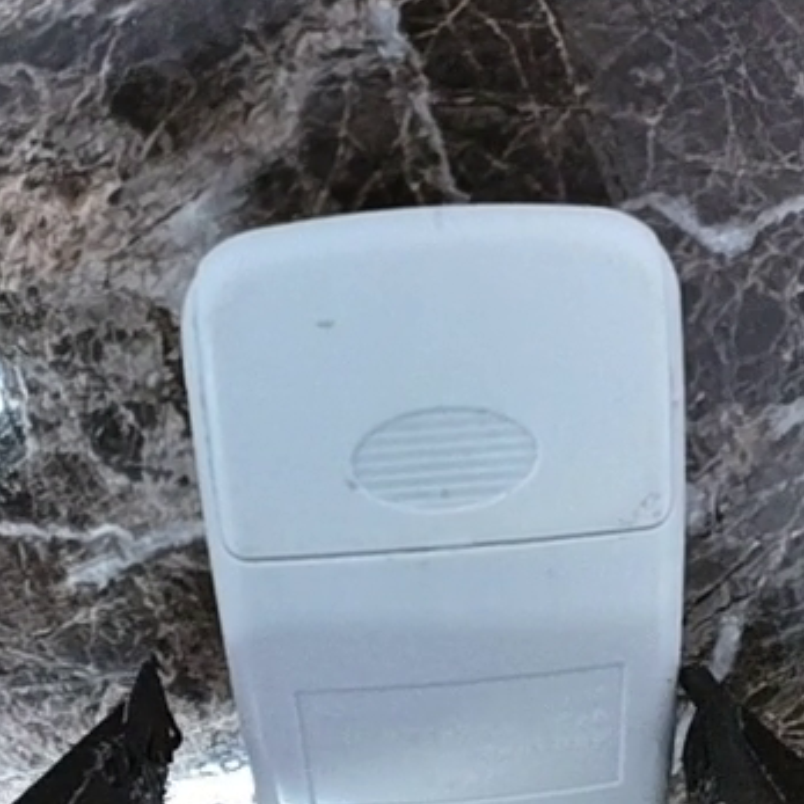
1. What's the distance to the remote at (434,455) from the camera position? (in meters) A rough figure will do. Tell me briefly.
Looks like 0.08 m.
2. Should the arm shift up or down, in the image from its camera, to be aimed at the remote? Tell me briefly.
In the picture, up.
